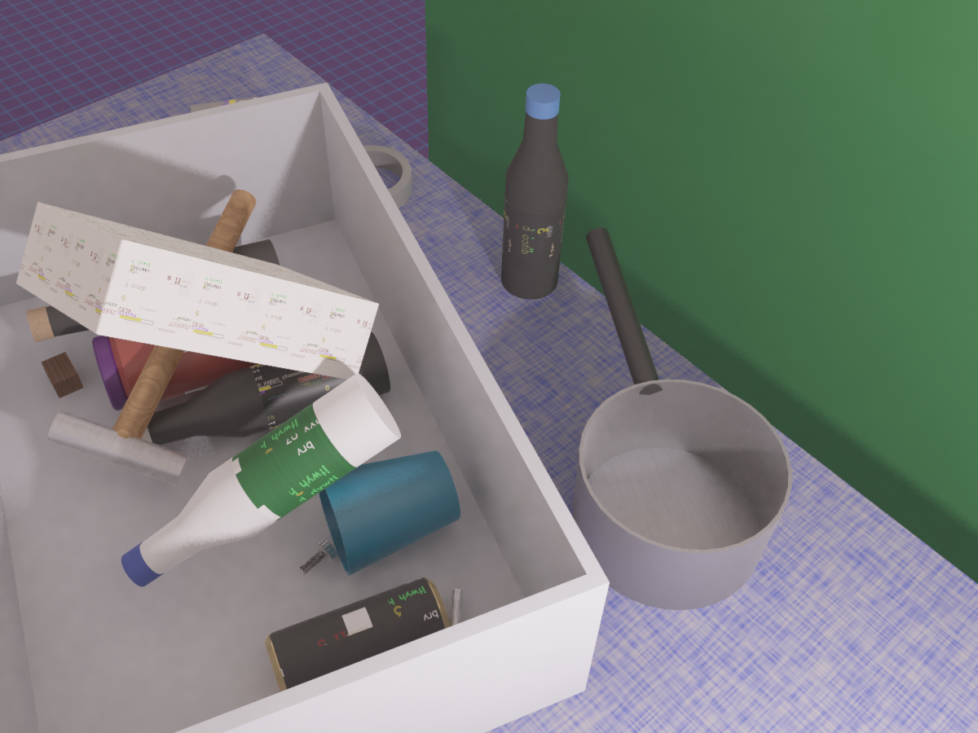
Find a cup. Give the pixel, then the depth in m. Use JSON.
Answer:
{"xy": [389, 506], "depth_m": 0.822}

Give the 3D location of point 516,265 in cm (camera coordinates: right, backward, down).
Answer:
(2.7, -105.1, -10.2)

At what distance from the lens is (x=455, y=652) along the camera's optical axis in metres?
0.661

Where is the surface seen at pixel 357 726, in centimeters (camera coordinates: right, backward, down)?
(-8.6, -68.1, 23.5)

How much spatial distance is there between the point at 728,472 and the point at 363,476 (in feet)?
1.094

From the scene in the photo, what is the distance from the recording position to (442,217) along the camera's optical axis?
3.813 feet

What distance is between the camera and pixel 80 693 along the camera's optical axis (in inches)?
31.26

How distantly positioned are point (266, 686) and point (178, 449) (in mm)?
249

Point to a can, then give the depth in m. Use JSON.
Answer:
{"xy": [355, 632], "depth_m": 0.776}

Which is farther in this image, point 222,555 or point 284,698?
point 222,555

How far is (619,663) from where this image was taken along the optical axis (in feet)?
2.703

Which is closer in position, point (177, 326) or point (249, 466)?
point (177, 326)

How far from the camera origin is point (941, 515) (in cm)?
127.6

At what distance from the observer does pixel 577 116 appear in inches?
56.30

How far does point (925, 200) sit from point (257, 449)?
72.0 cm

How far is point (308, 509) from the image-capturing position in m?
0.906

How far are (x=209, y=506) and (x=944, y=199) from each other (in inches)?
30.29

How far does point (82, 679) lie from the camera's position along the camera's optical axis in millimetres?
801

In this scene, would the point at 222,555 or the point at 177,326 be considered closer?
the point at 177,326
